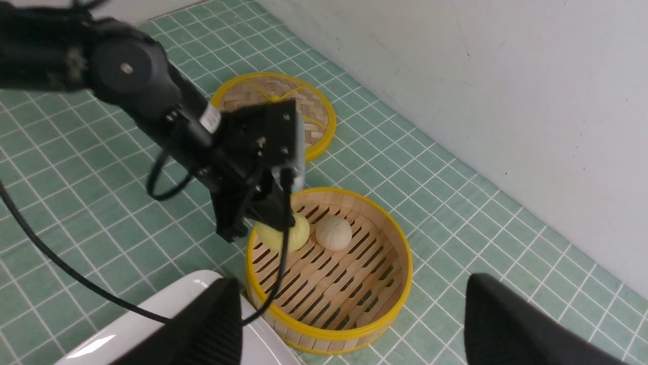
**Question:** width check, the off-white bun vs 0.12m: is it wider
**Answer:** no

**Question:** Could you tell me how far apart the steamer basket at (354, 332) and the woven lid at (318, 111) really are? Use m. Leave out the unit.
**Answer:** 0.429

**Question:** the green checked cloth vs the steamer basket, which is further away
**Answer:** green checked cloth

**Question:** Camera-wise, the off-white bun or the white plate, which is closer?
**Answer:** white plate

